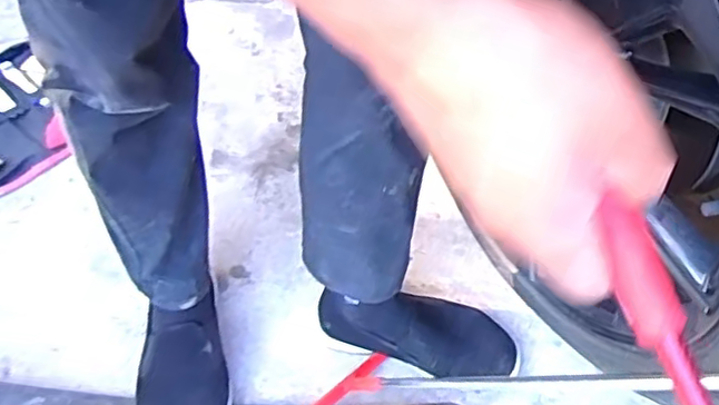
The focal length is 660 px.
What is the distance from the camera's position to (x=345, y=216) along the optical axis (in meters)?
0.649

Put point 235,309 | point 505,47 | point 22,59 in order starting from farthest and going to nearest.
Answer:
point 22,59
point 235,309
point 505,47

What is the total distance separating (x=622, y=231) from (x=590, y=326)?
481mm

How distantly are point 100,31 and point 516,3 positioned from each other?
1.272 ft

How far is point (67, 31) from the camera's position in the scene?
0.493m

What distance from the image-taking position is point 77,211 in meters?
1.042

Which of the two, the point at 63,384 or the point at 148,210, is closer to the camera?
the point at 148,210

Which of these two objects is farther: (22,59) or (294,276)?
(22,59)

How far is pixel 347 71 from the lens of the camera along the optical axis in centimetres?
52.9

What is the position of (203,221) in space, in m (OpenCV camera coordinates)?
(-0.172, 0.022, 0.794)

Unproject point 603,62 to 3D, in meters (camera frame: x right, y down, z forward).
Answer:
(0.075, -0.043, 0.195)

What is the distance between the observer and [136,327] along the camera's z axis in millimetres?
915

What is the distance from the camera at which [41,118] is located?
1140 millimetres

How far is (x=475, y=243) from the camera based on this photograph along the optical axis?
91.5 cm

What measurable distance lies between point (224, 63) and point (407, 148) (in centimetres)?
67.3

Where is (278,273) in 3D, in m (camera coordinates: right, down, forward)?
(-0.105, 0.096, 0.940)

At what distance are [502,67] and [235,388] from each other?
0.732 metres

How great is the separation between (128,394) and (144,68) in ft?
1.593

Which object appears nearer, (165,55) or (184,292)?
(165,55)

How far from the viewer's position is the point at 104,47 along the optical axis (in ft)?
1.672

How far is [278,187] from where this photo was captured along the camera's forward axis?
101.1 cm

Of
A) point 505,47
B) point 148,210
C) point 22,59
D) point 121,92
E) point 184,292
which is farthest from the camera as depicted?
point 22,59

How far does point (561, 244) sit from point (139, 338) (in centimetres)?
78.6
